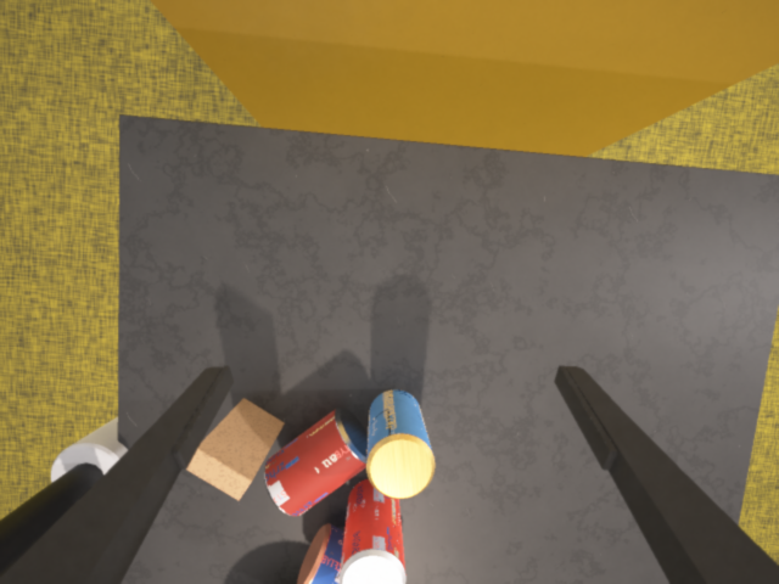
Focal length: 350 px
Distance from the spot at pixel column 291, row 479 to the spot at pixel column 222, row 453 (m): 0.085
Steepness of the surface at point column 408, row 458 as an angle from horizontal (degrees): 0
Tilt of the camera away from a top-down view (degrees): 6
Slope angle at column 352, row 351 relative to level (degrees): 0
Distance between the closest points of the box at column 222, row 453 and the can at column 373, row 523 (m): 0.121
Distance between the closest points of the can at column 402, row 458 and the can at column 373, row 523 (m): 0.055
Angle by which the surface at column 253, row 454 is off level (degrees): 90
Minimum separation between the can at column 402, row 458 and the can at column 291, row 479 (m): 0.008
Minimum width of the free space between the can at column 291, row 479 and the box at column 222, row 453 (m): 0.008
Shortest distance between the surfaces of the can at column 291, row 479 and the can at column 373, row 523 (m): 0.031
